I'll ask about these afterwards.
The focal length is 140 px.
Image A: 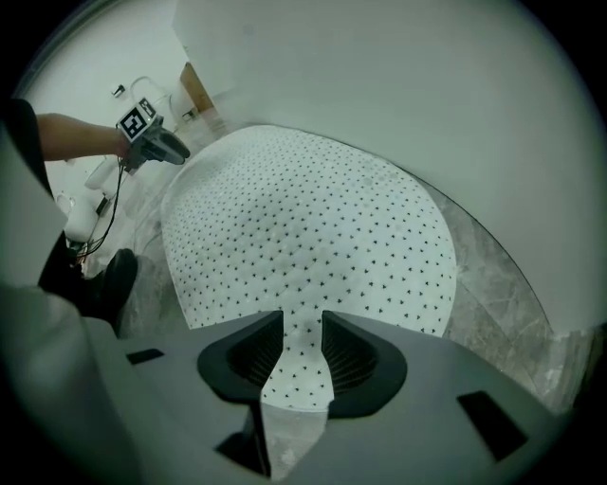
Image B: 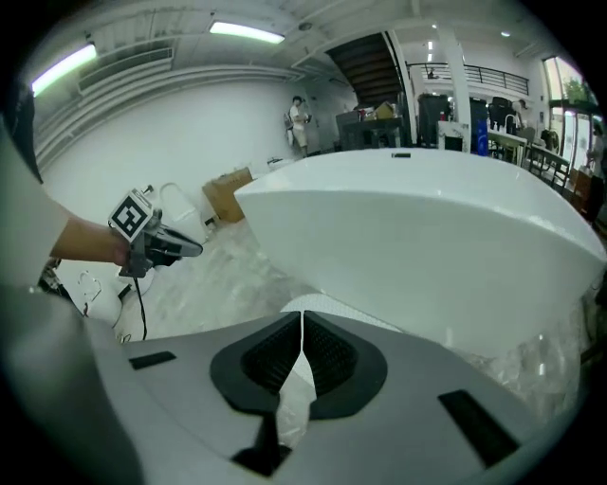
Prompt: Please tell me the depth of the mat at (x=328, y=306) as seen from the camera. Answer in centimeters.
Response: 69.4

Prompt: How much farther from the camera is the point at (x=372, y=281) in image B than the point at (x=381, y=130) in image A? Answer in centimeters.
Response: 28.7

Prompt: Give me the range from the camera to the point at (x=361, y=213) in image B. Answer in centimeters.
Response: 32.9

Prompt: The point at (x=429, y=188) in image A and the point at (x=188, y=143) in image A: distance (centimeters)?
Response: 95.7

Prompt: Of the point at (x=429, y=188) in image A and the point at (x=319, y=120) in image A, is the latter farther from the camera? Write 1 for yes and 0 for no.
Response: 1

